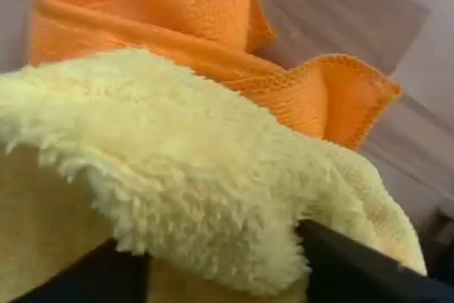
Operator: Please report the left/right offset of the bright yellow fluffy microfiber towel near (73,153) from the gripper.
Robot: 3.6 centimeters left.
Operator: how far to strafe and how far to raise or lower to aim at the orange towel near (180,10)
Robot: Needs 1.5 centimeters left and 6.3 centimeters up to point at the orange towel near (180,10).
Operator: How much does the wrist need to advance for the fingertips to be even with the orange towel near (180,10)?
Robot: 3.5 centimeters in the pointing direction.
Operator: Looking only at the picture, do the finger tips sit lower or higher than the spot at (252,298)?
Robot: In the picture, the finger tips appear higher than the spot at (252,298).
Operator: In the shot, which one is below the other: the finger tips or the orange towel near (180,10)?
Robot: In the shot, the finger tips are below the orange towel near (180,10).
